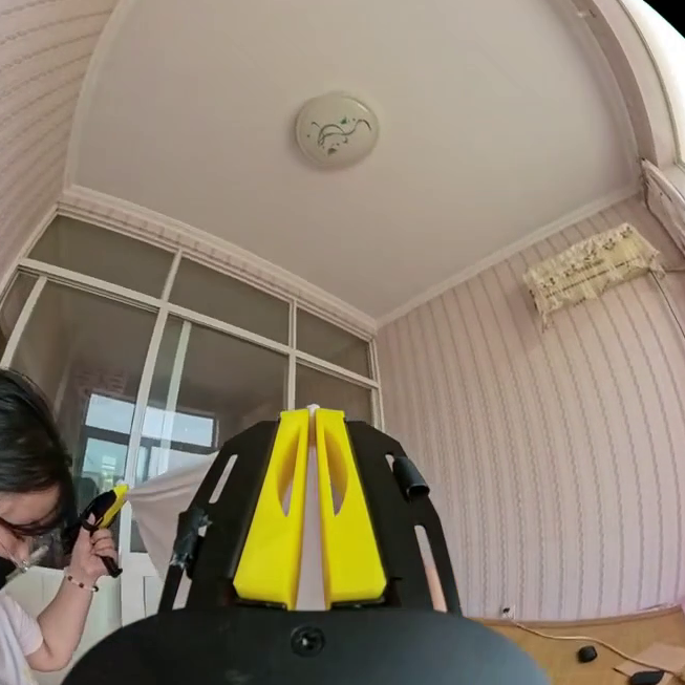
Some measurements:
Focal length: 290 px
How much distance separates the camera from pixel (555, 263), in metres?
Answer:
It's about 1.678 metres away.
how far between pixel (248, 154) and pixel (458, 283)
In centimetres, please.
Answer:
Best guess: 184.9 centimetres.
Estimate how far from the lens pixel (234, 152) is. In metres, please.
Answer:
Around 1.462 metres.
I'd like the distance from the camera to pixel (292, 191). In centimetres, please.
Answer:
173.1 centimetres.
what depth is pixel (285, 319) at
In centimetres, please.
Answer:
That's 225.1 centimetres.
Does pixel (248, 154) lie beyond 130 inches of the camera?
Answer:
no
